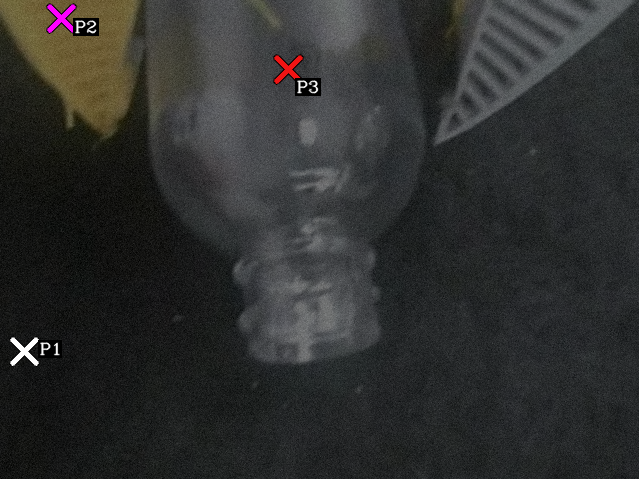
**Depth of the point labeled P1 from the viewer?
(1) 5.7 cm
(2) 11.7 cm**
2

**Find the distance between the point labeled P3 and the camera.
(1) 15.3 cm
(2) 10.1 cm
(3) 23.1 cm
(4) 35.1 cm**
2

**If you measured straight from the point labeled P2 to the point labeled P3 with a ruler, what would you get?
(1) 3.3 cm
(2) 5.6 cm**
1

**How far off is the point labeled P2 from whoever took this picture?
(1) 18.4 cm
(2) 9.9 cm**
2

